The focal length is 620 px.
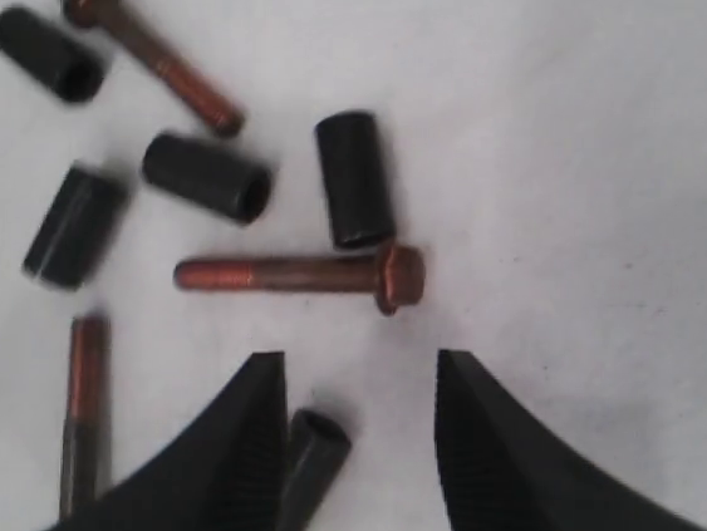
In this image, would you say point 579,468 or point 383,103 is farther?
point 383,103

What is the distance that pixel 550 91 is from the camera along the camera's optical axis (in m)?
0.167

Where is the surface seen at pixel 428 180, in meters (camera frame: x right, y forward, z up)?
(0.021, 0.174, 0.024)

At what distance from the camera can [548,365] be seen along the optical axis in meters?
0.163

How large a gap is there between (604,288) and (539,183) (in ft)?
0.104

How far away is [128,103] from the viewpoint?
203 millimetres

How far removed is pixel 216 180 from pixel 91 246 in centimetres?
4.9

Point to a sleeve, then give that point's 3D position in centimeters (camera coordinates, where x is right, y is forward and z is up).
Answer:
[312, 448], at (-1.1, 16.5, -4.8)

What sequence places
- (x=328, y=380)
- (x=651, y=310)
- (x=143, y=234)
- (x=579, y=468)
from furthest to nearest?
(x=143, y=234)
(x=328, y=380)
(x=651, y=310)
(x=579, y=468)

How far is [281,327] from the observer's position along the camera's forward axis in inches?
7.24

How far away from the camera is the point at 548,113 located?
0.166 metres

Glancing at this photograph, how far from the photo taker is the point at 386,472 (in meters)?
0.173

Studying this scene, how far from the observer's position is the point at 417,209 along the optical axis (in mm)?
175

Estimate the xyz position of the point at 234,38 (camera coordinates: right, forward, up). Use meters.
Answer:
(-0.038, 0.194, 0.072)

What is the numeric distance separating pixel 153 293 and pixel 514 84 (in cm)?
12.5

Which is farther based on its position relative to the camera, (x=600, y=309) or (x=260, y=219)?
(x=260, y=219)

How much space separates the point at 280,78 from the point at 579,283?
10.6 cm

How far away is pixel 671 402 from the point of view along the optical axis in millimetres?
154
